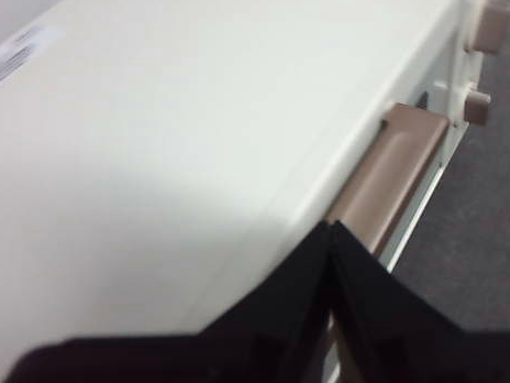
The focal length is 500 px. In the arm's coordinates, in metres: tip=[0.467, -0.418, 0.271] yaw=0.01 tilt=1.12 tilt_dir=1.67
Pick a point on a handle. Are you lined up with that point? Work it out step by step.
Handle: pixel (391, 170)
Spot straight below the gripper: (357, 327)
Gap right in the image ≈ 0.016 m
Gap up in the image ≈ 0.067 m
Image right, in the arm's axes = (cos(yaw), sin(yaw)) = (cos(0.01), sin(0.01)) = (1.000, 0.010)
Image up, in the arm's axes = (-sin(yaw), cos(yaw)) = (-0.010, 1.000)
Move = gap right × image right + gap up × image up = 0.016 × (1.000, 0.010) + 0.067 × (-0.010, 1.000) = (0.015, 0.067) m
Goal = tip + move = (0.467, -0.418) + (0.015, 0.067) = (0.482, -0.351) m
Distance to move = √(0.015² + 0.067²) = 0.069 m
Lined up (within 0.02 m)? 0.069 ≥ 0.02, so no
